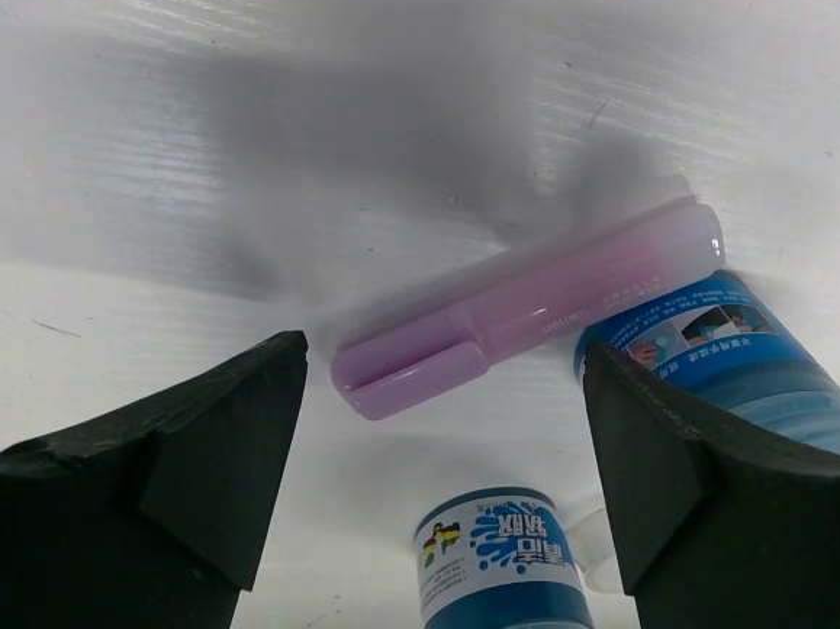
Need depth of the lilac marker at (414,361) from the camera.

That's 16.2 cm.

